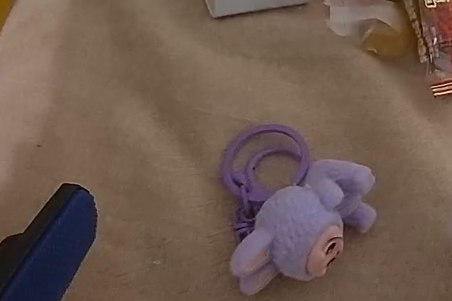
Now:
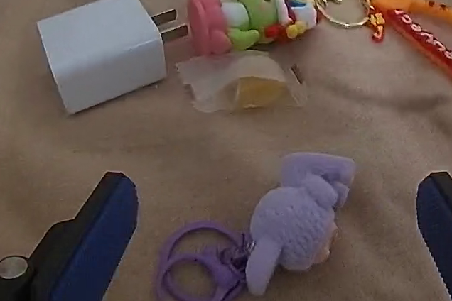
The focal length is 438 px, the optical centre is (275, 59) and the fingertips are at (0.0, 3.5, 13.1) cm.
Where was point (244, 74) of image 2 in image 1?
[374, 16]
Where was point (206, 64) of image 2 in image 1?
out of view
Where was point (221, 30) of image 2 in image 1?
out of view
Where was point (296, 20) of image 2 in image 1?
out of view
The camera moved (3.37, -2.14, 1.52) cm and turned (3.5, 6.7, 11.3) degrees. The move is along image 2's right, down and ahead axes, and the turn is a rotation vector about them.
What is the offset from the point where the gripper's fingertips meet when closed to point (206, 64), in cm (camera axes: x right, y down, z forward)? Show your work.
Match in image 1: out of view, so can't triangulate
Depth ≈ 17.0 cm
Right of the camera = (x - centre x) · depth / focal length = (206 - 275) · 17.0 / 438 = -2.7 cm
Down from the camera = (y - centre y) · depth / focal length = (64 - 59) · 17.0 / 438 = 0.2 cm
From the fingertips = (right, down, depth) - fingertips = (-2.7, 0.2, 17.0) - (0.0, 3.5, 13.1) = (-2.7, -3.3, 3.9) cm
Between the fingers? no
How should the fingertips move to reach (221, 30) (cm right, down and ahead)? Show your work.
Match in image 1: out of view, so can't triangulate
Depth ≈ 17.0 cm
Right of the camera = (x - centre x) · depth / focal length = (221 - 275) · 17.0 / 438 = -2.1 cm
Down from the camera = (y - centre y) · depth / focal length = (30 - 59) · 17.0 / 438 = -1.1 cm
From the fingertips = (right, down, depth) - fingertips = (-2.1, -1.1, 17.0) - (0.0, 3.5, 13.1) = (-2.1, -4.6, 3.9) cm
Between the fingers? no
